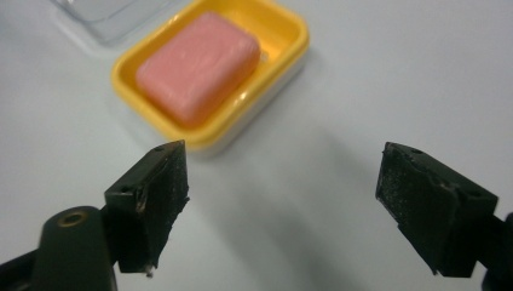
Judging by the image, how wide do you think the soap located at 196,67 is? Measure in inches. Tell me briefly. From the image, the width of the soap located at 196,67 is estimated at 3.0 in.
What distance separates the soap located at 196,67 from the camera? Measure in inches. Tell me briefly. The z-distance from the camera to the soap located at 196,67 is 6.7 in.
